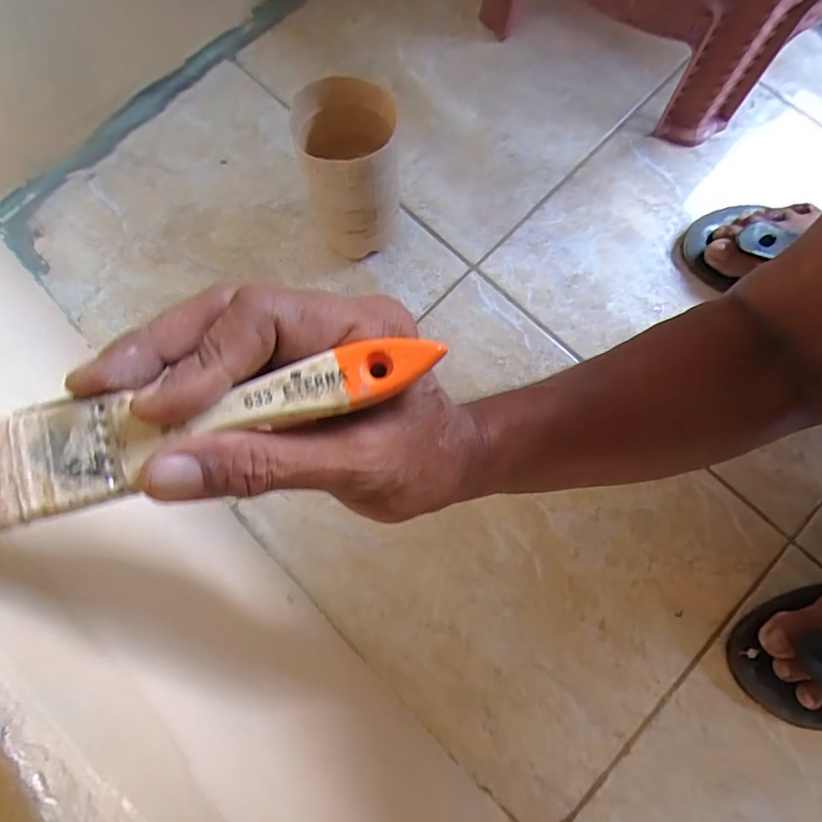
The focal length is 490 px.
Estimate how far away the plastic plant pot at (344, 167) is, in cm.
45.1
